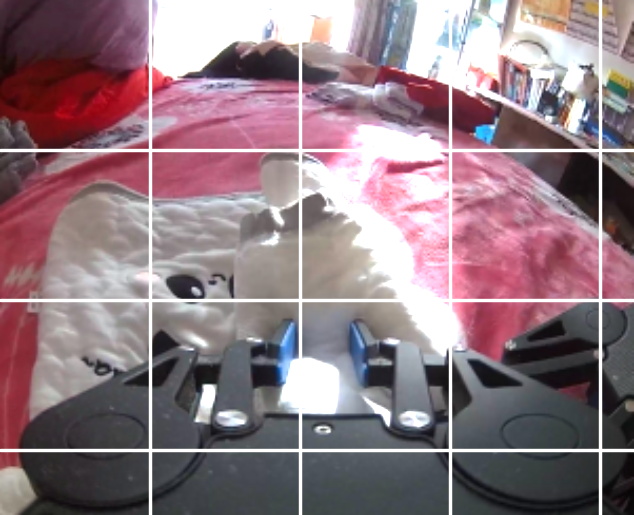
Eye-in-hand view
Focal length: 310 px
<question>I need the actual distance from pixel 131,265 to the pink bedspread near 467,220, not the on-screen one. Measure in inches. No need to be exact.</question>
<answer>13</answer>
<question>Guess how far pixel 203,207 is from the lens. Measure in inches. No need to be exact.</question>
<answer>9</answer>
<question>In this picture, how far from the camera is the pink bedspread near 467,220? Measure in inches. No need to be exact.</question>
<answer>12</answer>
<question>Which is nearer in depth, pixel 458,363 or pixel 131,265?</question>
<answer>pixel 458,363</answer>
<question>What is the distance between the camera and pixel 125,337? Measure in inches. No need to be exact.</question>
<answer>5</answer>
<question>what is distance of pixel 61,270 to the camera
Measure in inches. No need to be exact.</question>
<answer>6</answer>
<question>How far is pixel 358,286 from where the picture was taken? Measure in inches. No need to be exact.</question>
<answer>6</answer>
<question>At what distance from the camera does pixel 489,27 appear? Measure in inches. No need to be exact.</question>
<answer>51</answer>
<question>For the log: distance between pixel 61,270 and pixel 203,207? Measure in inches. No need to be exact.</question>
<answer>5</answer>
